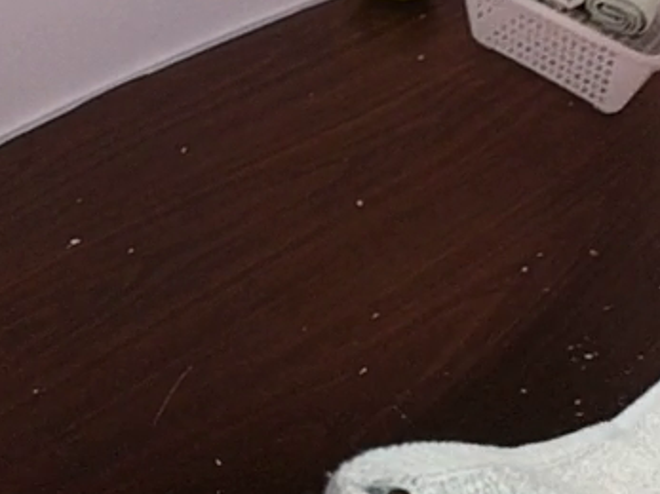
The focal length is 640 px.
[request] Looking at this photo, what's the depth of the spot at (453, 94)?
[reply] 63.2 cm
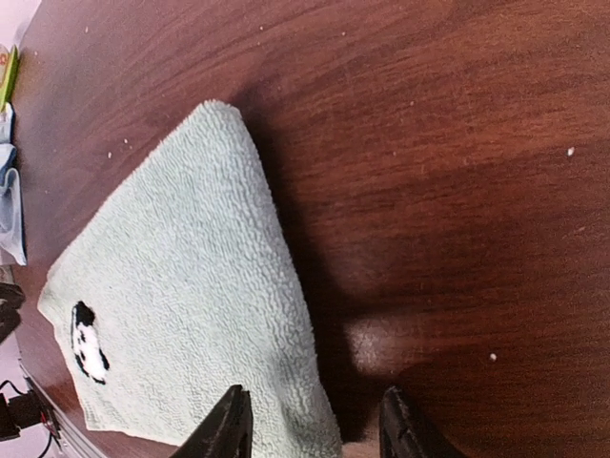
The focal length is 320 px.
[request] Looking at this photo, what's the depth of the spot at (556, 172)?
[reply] 6.7 cm
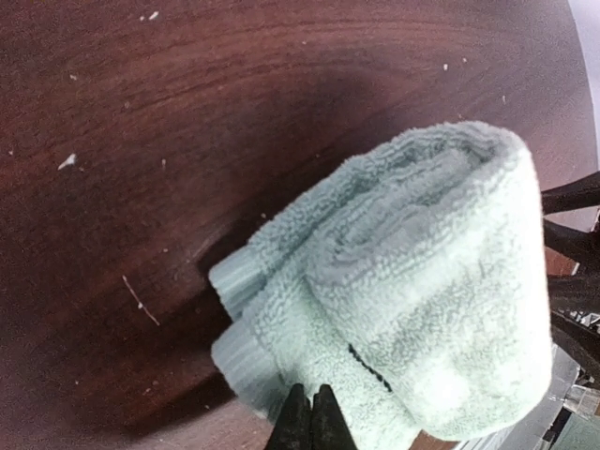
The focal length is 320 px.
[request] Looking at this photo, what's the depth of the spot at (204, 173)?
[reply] 8.6 cm
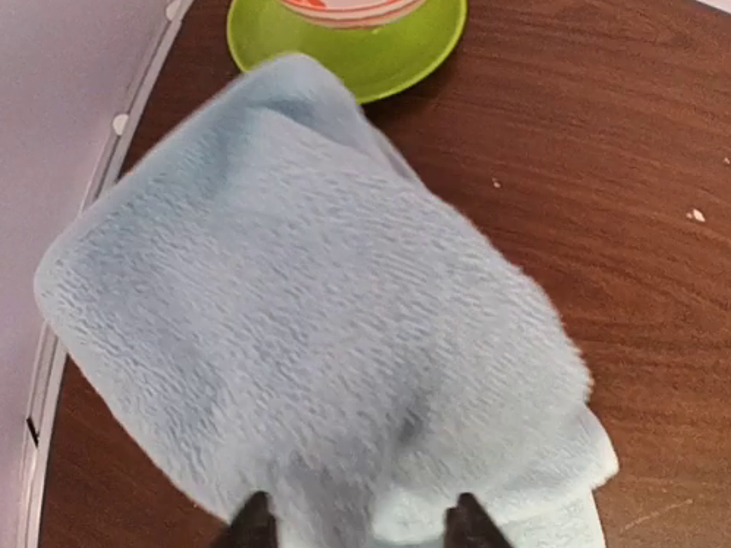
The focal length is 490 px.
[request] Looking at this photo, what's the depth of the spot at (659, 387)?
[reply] 23.4 cm
